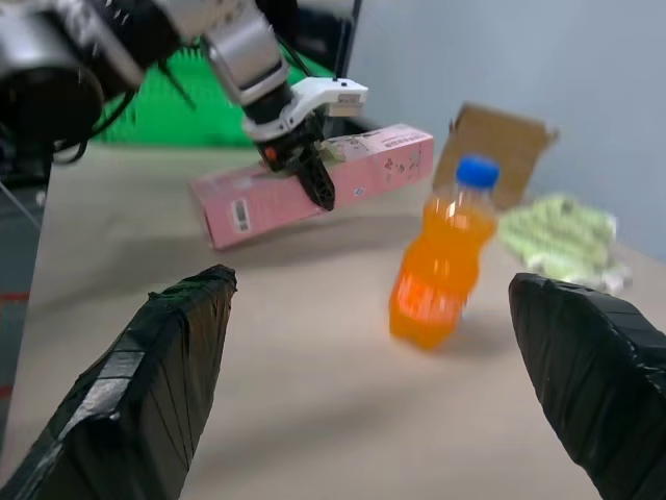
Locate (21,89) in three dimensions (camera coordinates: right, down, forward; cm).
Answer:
(-19.6, -10.4, 25.5)

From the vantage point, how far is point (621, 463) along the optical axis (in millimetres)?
63

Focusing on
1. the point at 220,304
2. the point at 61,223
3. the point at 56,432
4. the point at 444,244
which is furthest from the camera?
the point at 61,223

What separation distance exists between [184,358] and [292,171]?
1.092 feet

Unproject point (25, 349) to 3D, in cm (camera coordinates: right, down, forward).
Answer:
(-20.2, 6.5, 26.8)

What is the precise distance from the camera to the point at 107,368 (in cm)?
6.1

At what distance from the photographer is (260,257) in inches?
15.94

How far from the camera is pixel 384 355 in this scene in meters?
0.318

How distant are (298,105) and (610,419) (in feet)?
1.119

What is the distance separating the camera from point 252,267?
388 mm

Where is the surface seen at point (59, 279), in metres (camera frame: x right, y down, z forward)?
(-0.220, 0.022, 0.329)

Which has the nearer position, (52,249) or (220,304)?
(220,304)

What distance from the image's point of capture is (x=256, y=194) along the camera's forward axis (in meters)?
0.381

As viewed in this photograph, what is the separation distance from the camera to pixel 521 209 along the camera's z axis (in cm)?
52.7

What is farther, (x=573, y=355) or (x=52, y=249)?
(x=52, y=249)

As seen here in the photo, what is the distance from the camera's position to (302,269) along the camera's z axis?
1.310 ft

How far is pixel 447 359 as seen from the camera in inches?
12.84

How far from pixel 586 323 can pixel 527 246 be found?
18.88 inches

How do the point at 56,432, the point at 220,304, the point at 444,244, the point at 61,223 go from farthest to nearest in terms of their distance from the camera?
1. the point at 61,223
2. the point at 444,244
3. the point at 220,304
4. the point at 56,432

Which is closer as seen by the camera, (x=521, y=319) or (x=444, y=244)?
(x=521, y=319)

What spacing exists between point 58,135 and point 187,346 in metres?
0.283

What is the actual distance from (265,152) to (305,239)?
0.366 ft

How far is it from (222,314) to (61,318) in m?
0.266
